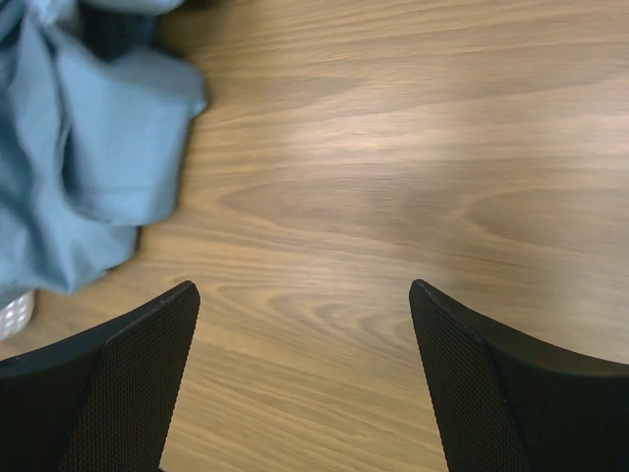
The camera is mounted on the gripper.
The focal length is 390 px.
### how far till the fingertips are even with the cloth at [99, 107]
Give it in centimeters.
About 15.6cm.

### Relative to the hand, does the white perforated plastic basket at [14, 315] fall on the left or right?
Left.

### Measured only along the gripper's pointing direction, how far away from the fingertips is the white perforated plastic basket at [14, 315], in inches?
About 4.2in.

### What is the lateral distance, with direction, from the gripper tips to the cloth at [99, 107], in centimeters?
Left: 14.1cm.

